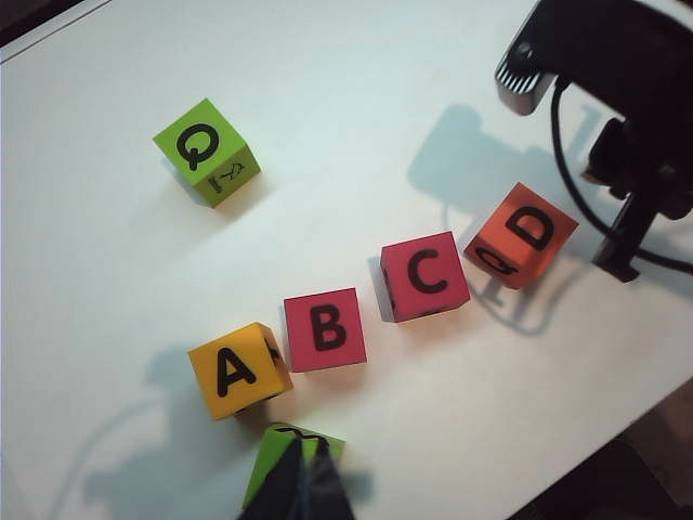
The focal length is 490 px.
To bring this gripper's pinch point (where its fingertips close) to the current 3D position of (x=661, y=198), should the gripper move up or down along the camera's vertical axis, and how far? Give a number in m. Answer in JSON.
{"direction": "up", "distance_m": 0.068}

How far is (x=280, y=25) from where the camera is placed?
0.445 m

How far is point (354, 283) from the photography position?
0.391 meters

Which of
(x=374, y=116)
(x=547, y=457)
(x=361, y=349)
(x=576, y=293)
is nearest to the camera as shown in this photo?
(x=361, y=349)

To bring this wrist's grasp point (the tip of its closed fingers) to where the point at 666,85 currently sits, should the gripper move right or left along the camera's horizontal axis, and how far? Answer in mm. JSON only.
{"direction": "right", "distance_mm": 150}

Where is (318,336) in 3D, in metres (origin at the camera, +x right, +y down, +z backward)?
(-0.025, 0.051, -0.334)

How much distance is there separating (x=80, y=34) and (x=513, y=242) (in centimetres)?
42.4

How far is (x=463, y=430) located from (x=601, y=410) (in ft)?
0.335

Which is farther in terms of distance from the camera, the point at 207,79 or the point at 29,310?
the point at 207,79

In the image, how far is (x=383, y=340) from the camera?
380 mm

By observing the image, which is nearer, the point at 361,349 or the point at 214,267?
the point at 361,349

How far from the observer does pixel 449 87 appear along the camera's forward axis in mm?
426

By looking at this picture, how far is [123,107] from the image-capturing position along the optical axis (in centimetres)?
43.2

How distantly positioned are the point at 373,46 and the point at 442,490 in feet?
1.207

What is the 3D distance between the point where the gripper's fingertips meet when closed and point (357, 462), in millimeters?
288

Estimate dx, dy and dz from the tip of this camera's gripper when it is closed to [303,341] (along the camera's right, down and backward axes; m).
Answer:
(-0.026, 0.017, -0.238)

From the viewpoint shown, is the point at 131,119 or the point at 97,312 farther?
the point at 131,119

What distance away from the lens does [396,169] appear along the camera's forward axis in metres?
0.411

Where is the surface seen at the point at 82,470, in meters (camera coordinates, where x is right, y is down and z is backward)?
(-0.202, 0.155, -0.366)

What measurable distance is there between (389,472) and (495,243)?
0.598ft

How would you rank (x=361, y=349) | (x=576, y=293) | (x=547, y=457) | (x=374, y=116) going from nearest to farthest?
(x=361, y=349) < (x=547, y=457) < (x=576, y=293) < (x=374, y=116)

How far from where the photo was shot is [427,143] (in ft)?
1.363

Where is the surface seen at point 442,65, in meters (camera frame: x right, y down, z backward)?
(0.076, -0.171, -0.431)

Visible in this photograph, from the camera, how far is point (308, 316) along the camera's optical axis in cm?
33.7

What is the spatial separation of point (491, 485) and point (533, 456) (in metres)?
0.037

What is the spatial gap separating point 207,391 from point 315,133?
22.6cm

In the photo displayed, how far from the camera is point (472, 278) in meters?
0.389
